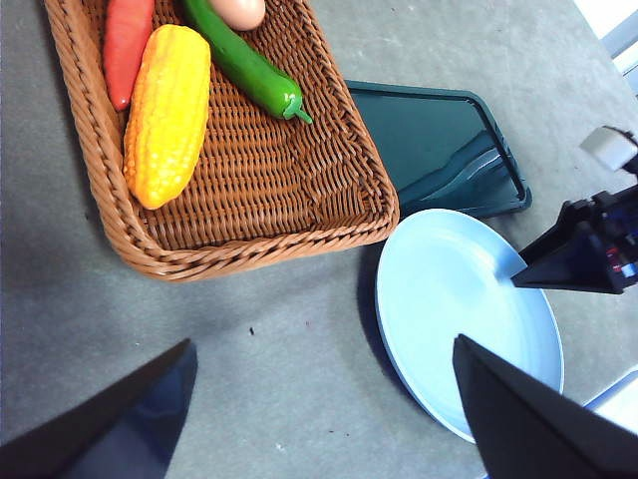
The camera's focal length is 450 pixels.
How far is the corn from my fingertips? My estimate: 8.2 inches.
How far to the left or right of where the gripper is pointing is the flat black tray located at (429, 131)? 4.4 inches to the right to line up with the flat black tray.
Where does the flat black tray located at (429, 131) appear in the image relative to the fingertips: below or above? The flat black tray located at (429, 131) appears above the fingertips in the image.
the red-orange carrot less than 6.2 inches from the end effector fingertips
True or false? false
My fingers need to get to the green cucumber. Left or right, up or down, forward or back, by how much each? Head 2.6 inches to the left, 3.0 inches up and 10.8 inches forward.
